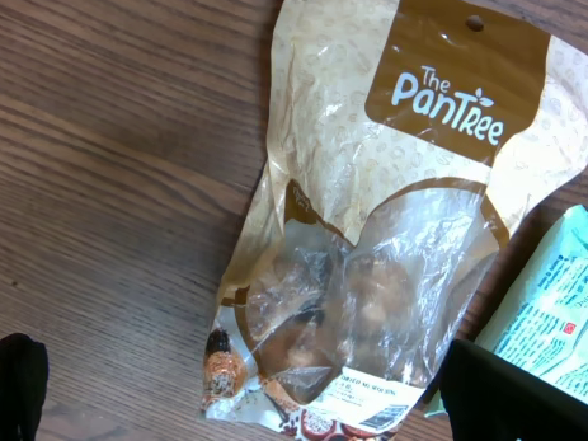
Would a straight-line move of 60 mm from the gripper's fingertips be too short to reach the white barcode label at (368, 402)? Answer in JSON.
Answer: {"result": true}
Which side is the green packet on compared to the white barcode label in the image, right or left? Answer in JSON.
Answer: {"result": "right"}
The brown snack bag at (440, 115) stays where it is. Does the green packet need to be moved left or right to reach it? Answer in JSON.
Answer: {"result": "left"}
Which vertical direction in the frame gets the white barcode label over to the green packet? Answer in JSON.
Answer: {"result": "up"}
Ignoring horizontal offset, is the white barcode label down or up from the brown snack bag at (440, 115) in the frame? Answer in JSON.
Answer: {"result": "down"}
